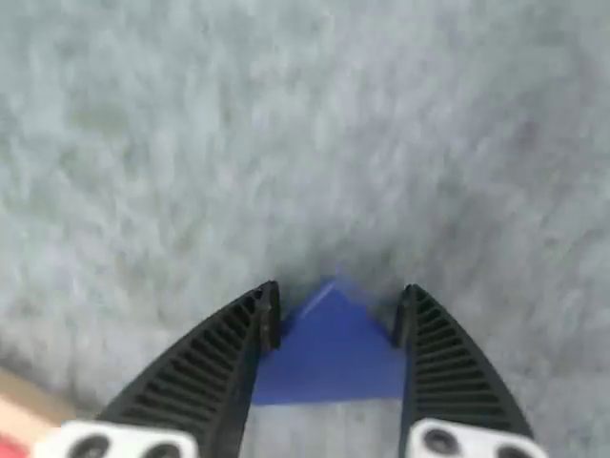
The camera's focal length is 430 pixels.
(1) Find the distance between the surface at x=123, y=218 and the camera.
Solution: ~11.7 centimetres
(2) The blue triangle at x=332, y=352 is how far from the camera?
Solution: ~12.1 centimetres
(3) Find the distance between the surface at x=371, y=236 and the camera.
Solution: ~12.6 centimetres
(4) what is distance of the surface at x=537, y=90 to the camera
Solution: ~12.7 centimetres
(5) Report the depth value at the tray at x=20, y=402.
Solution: ~11.1 centimetres
